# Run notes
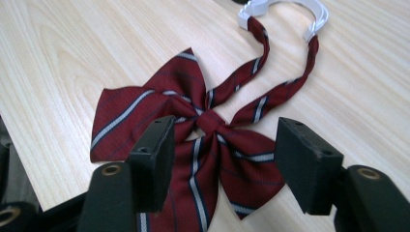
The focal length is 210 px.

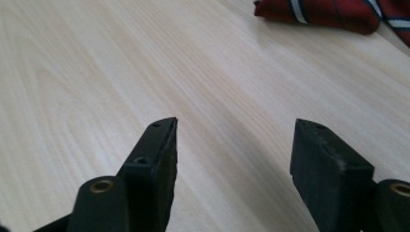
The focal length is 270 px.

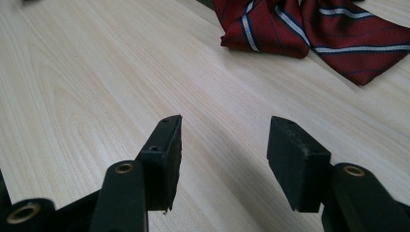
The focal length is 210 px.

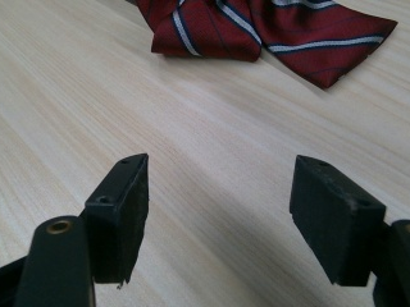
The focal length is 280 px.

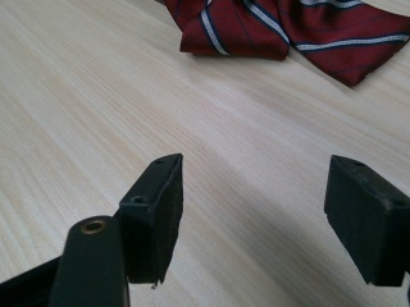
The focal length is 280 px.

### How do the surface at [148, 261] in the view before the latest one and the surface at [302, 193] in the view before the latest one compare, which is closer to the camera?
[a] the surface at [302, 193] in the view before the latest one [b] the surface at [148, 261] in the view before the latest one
a

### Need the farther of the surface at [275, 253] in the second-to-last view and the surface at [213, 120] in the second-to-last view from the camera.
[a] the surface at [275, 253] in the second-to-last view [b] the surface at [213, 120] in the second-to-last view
b

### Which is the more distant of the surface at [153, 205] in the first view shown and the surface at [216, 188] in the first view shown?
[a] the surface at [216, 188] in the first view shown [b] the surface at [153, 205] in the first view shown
a

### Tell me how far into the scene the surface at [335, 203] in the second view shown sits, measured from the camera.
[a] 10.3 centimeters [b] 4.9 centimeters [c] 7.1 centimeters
c

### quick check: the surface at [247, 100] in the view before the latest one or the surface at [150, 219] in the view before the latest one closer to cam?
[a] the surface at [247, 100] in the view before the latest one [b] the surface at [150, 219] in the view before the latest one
b

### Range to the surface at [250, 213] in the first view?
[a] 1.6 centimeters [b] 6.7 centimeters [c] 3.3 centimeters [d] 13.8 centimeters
d

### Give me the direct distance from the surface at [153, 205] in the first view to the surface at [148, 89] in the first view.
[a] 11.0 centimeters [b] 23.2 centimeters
a

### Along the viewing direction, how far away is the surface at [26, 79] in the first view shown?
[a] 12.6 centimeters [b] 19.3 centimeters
b

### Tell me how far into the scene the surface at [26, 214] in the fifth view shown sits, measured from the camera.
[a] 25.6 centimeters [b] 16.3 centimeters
b

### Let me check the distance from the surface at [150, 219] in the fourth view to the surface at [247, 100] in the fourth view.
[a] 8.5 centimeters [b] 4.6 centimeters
a

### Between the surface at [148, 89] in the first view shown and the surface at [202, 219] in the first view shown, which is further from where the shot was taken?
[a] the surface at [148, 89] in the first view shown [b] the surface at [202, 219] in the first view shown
a

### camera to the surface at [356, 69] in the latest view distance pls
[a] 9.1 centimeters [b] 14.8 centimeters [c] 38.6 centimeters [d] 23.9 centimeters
b

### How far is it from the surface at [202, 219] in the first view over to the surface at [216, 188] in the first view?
2.2 centimeters

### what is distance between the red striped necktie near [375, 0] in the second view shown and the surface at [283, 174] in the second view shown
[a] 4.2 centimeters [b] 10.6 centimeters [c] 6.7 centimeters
b

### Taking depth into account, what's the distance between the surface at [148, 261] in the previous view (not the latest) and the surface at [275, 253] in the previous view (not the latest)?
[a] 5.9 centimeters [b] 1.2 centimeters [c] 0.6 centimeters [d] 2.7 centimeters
a

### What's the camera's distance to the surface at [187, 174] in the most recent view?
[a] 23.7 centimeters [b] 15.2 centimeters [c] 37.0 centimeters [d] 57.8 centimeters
b

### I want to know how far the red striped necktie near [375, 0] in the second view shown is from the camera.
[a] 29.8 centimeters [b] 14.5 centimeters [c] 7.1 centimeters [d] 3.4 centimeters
b

